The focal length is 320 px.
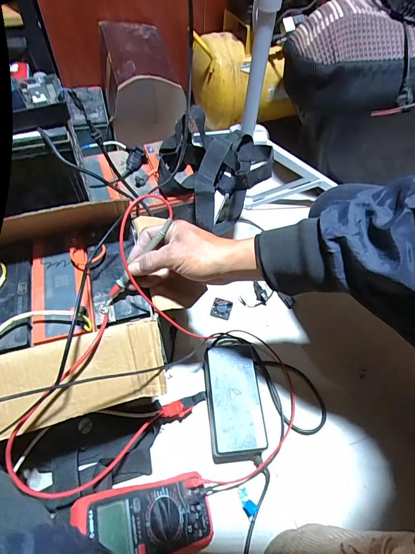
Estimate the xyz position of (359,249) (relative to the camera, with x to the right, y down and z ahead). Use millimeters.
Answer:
(144, -26, 306)

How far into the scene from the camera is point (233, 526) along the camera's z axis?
0.477m

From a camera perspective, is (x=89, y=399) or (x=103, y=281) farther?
(x=103, y=281)

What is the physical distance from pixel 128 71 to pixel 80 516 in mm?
714

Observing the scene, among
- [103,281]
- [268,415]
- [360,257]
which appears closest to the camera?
[360,257]

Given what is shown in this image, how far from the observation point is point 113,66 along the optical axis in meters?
0.656

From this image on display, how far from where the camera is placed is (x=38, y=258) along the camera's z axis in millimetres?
463

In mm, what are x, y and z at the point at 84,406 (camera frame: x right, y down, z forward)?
(-152, 159, 398)

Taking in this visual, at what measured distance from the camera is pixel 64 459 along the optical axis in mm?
478

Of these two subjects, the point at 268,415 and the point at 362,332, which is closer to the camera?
the point at 268,415

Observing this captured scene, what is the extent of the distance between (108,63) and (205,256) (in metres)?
0.572

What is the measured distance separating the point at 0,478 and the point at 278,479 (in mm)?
420

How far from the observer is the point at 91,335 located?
1.319 ft

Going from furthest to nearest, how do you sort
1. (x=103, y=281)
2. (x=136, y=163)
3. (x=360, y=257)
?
(x=136, y=163), (x=103, y=281), (x=360, y=257)

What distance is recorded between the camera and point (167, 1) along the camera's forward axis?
69.0 centimetres

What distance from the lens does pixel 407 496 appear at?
50.0 cm

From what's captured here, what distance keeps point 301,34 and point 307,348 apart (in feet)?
1.955

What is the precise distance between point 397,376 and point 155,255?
497mm

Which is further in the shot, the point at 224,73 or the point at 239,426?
the point at 224,73

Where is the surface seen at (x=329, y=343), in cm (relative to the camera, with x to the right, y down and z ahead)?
(23.9, 13.1, 63.2)

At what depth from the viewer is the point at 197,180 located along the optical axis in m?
0.589

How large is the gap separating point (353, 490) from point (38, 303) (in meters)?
0.538

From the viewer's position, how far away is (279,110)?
33.17 inches
